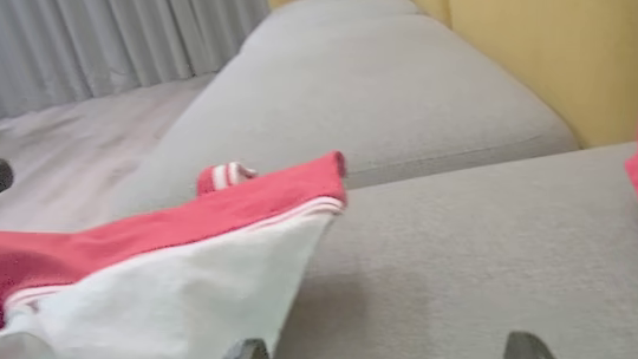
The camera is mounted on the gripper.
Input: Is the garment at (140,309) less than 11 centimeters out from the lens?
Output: no
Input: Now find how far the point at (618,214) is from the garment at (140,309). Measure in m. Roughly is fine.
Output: ~0.26 meters
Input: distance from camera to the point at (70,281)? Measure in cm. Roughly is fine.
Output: Depth: 27 centimeters.
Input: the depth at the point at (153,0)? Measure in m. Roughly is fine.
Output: 3.86 meters from the camera.
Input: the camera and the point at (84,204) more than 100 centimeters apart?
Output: yes
